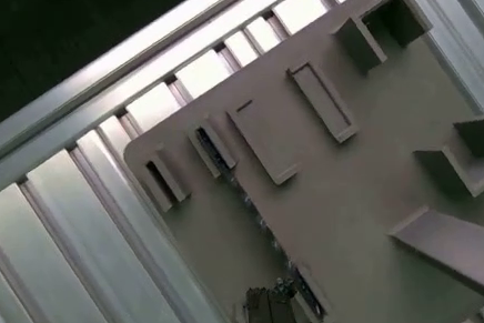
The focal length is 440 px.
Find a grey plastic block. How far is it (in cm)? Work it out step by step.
Pixel: (303, 172)
Opposite edges: (209, 289), (473, 115)
Size in the image = √((473 − 209)² + (289 − 115)²) = 316 px
True size ≈ 20.8 cm
Distance from the camera = focal length × true size / size in the image = 440 × 20.8 / 316 = 29.0 cm
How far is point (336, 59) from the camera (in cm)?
29.2
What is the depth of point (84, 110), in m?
0.294
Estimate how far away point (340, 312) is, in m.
0.284
